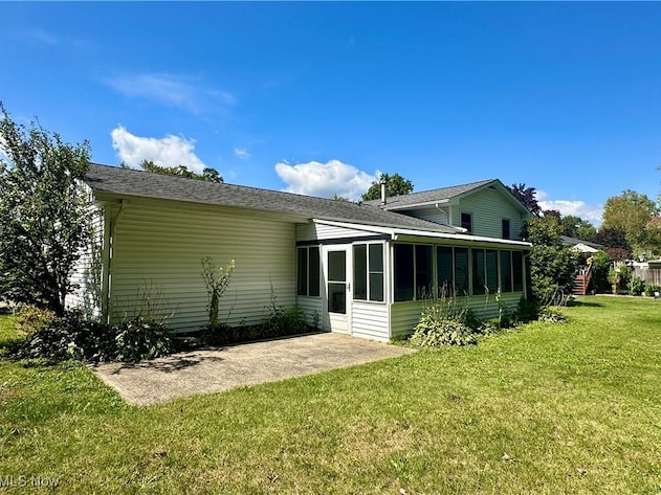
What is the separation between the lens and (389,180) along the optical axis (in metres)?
41.5

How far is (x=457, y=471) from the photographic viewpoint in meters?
3.14

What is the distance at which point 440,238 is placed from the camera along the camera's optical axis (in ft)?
32.2

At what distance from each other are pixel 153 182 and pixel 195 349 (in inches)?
195

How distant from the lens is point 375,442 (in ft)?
12.0

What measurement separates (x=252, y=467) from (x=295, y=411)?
1262 millimetres

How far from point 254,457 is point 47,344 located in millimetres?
5942

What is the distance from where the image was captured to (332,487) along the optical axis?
2916mm

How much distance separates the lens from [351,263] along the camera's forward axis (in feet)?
31.8

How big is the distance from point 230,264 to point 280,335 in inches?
90.4

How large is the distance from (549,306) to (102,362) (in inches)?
594

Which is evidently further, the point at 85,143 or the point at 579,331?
the point at 579,331

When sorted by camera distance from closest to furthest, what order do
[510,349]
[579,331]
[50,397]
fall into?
[50,397], [510,349], [579,331]

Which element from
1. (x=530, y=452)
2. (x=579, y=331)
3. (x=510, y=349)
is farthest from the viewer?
(x=579, y=331)

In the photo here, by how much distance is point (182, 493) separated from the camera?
2.79m

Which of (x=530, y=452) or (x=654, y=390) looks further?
(x=654, y=390)

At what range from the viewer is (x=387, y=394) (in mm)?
5063

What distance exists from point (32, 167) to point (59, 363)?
413 centimetres

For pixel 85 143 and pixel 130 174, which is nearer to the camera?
pixel 85 143

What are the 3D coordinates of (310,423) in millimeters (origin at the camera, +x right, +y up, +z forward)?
(-219, -1942, 4090)

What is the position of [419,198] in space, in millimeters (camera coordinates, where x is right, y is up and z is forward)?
(4775, 2638, 19865)

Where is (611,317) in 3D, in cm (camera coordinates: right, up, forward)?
(956, -239, 1264)

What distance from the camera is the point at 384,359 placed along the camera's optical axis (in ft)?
23.2
